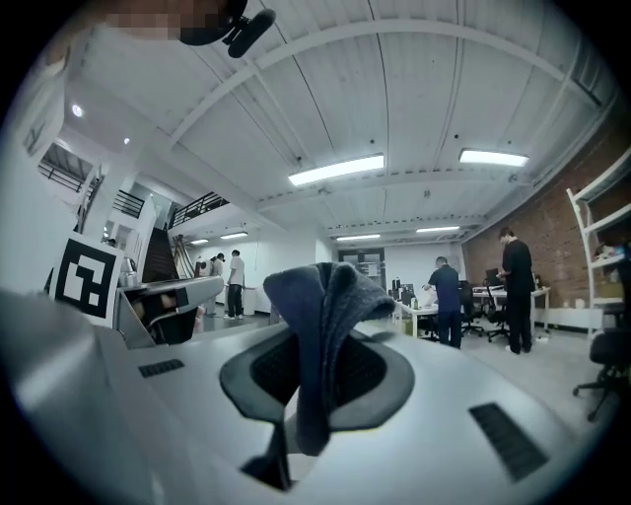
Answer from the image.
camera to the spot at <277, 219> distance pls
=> About 3.87 m.
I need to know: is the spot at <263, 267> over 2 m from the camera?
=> Yes.
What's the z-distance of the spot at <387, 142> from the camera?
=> About 1.58 m.
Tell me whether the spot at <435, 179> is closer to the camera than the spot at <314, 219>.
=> Yes.
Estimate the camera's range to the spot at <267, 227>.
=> About 4.42 m.
